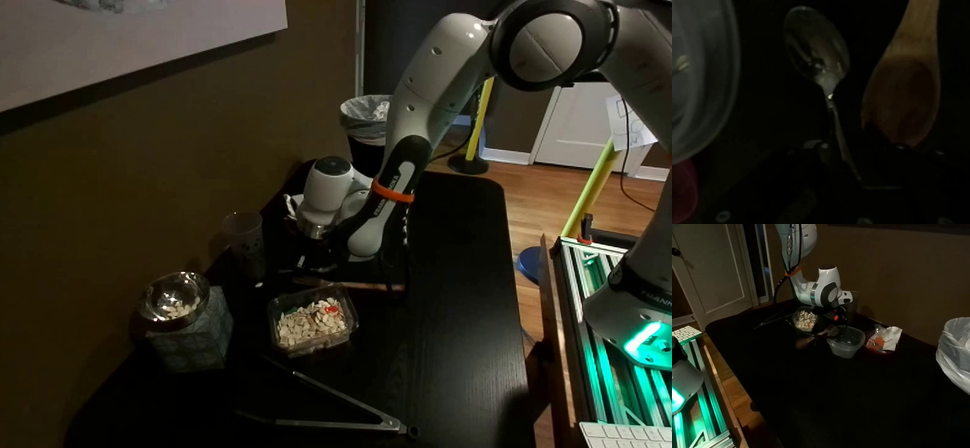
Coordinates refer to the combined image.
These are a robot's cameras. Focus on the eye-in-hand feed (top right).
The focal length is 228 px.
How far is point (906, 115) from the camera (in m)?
0.142
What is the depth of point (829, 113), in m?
0.164
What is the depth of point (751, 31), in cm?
13.4
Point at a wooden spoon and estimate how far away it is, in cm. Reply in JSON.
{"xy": [900, 99], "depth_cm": 13.9}
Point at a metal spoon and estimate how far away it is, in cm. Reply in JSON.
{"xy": [817, 43], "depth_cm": 13.6}
